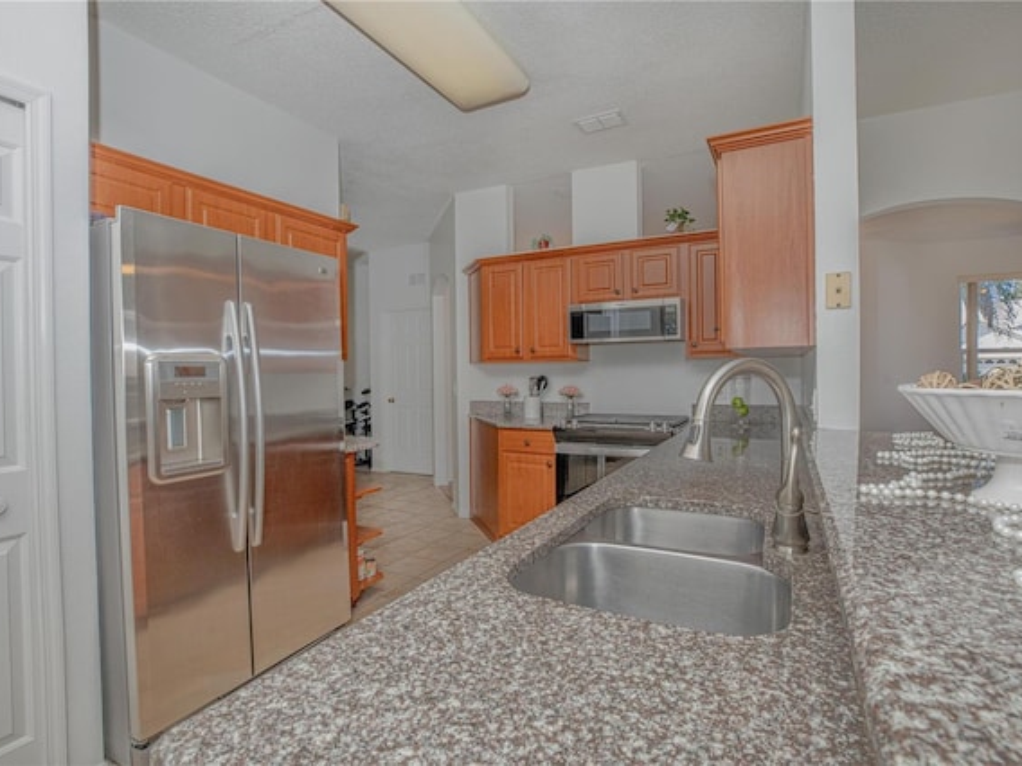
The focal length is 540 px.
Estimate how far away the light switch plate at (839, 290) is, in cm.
191.2
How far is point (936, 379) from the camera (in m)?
0.825
